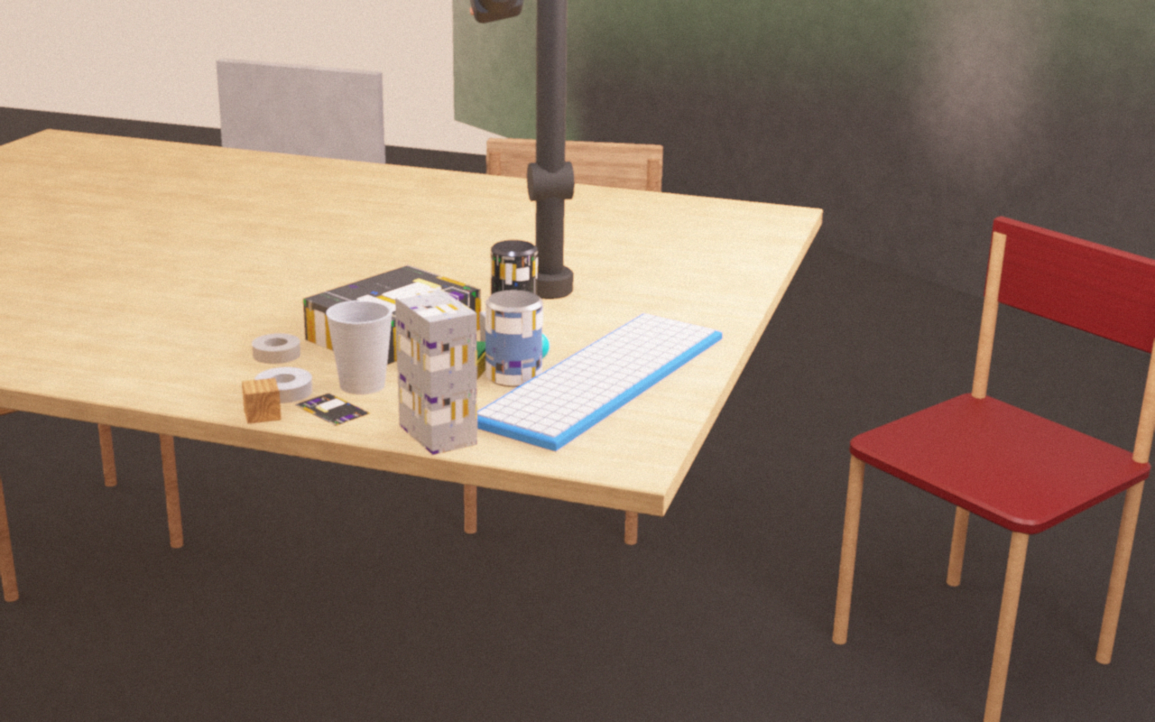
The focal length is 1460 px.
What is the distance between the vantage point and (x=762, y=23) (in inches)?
217.25

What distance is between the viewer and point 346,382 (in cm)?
185.9

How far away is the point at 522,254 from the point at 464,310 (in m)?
0.362

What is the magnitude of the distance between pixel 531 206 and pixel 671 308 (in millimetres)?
564

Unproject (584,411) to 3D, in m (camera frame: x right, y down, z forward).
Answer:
(0.008, 0.062, 1.786)

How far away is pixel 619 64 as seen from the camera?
6211mm

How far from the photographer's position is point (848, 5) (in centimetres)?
517.4

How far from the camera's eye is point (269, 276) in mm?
2272

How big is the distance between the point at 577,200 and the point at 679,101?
339.6 cm

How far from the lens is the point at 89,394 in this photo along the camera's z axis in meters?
1.847

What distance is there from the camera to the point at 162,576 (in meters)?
3.237

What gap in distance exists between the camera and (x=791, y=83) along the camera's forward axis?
547.0 centimetres

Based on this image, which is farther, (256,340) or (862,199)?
(862,199)

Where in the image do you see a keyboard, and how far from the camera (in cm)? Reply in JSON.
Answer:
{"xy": [595, 382], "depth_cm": 187.1}

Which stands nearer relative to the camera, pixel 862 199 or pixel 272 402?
pixel 272 402

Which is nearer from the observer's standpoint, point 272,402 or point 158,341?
point 272,402

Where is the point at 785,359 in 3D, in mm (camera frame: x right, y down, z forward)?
(638, -4, 4471)

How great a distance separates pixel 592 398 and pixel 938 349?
9.722 feet
